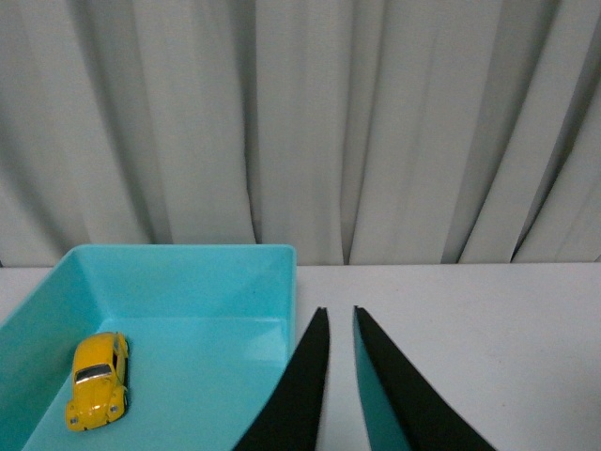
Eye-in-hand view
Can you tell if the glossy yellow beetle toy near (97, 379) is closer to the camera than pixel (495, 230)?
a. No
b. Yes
b

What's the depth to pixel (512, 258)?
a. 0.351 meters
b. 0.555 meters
b

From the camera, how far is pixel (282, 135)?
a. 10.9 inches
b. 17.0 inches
b

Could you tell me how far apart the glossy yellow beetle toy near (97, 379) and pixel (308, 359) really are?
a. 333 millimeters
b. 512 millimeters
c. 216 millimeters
a

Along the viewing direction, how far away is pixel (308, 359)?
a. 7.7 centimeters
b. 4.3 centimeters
a

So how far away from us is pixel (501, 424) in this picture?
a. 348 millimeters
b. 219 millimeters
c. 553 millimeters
a

